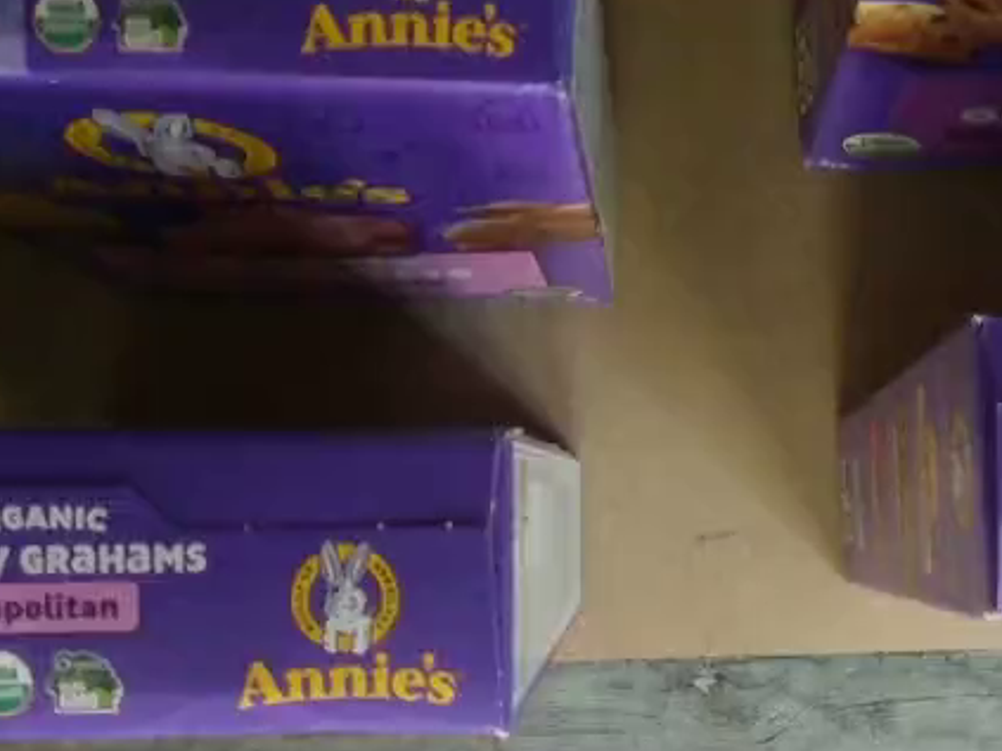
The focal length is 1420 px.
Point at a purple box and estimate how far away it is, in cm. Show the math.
Position in the image: (88, 588)
Edge pixels: (222, 437), (222, 733)
Apparent size = 733 - 437 = 296 px
Physical size ≈ 4.3 cm
Depth = focal length · physical size / apparent size = 1420 · 4.3 / 296 = 20.6 cm
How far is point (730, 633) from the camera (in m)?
0.41
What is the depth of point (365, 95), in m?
0.21
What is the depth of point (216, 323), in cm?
41.3
